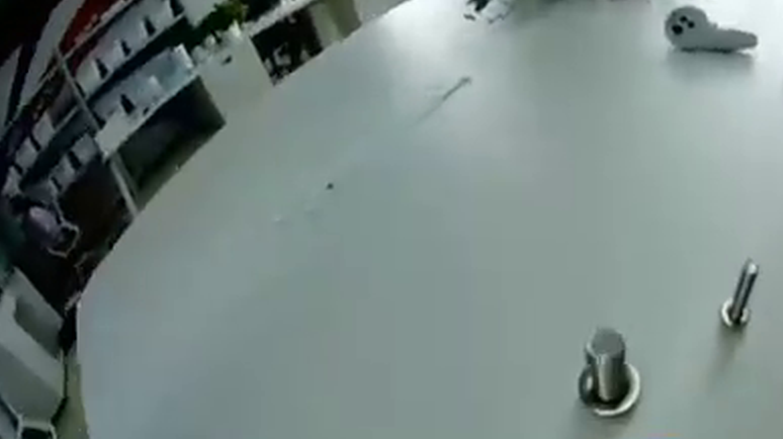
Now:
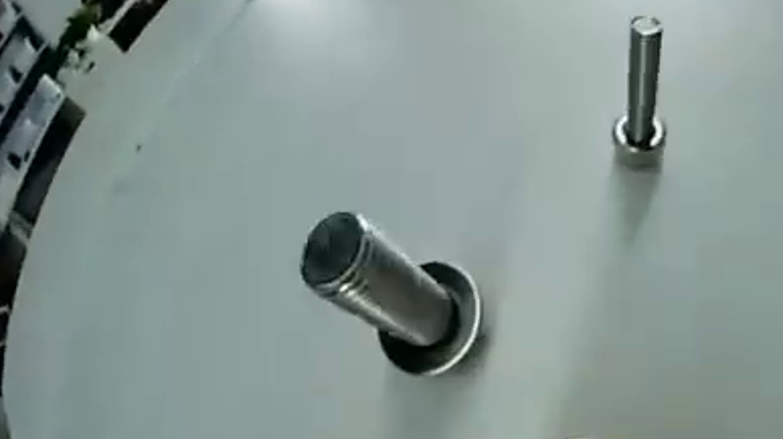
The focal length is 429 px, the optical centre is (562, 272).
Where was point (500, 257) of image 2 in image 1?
[644, 368]
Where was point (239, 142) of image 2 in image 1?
[446, 231]
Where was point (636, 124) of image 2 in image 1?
[735, 308]
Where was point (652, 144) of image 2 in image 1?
[741, 321]
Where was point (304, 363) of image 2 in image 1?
[498, 402]
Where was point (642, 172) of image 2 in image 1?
[732, 335]
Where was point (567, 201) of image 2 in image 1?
[687, 344]
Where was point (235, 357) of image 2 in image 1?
[434, 385]
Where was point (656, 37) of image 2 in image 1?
[754, 274]
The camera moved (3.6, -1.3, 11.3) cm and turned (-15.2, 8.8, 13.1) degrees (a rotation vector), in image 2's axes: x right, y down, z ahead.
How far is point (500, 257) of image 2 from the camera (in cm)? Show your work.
Same point in image 1: (644, 368)
Lens distortion: small
Corrected for the turn = (644, 368) rotated by (15.2, -8.8, -13.1) degrees = (582, 240)
Parallax in x = 582 - 500 = 82 px
Pixels from centre = 582 - 562 = 20 px
Depth = (focal length * move right - pixels from centre * move ahead) / parallax = (429 * 3.6 - 20 * 11.3) / 82 = (1544.4 - 226) / 82 = 1318.4 / 82 = 16.1 cm
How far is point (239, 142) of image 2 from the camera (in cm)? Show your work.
Same point in image 1: (446, 231)
Lens distortion: too large to triangulate
Depth by eye ~ 20.3 cm
